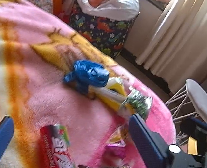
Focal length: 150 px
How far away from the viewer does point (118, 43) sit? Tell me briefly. Roughly 118.2 cm from the viewpoint.
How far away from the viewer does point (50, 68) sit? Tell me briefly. Roughly 24.4 cm from the viewpoint.
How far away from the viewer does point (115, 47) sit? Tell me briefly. Roughly 119.5 cm from the viewpoint.
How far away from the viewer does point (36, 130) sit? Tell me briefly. Roughly 16.4 cm from the viewpoint.
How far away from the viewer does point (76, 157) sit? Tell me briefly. Roughly 17.4 cm from the viewpoint.
